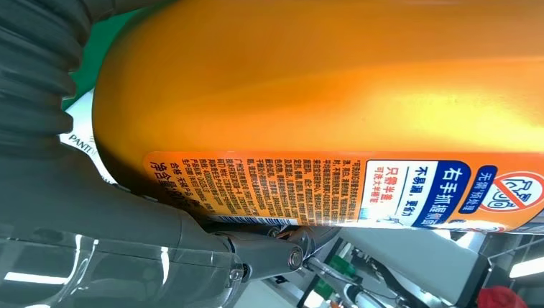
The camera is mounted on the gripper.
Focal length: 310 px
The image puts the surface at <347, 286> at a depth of 1.53 m.
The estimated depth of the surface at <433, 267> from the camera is 1.24 m.
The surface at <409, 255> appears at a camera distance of 1.30 m.
